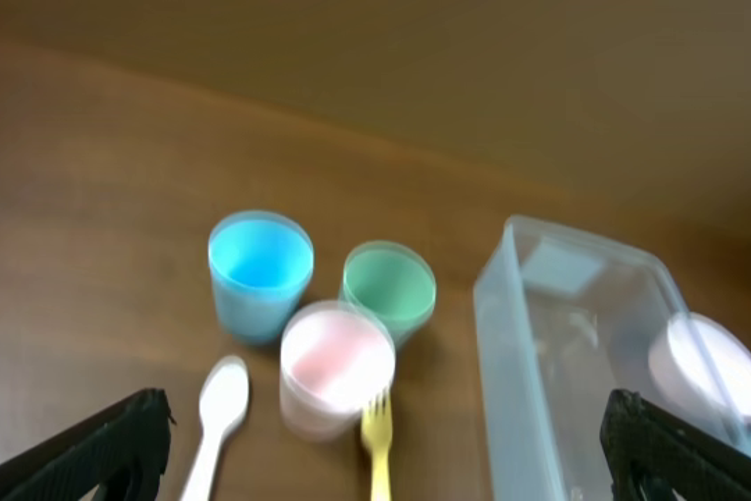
Query: Counting the white spoon at (225, 387) and the green cup at (390, 284), how many lie further left in the image than the green cup at (390, 284): none or one?
Result: One.
Query: Using pixel coordinates with the origin at the top-left corner, does the white spoon at (225, 387) have a larger x value than the green cup at (390, 284)?
Result: No.
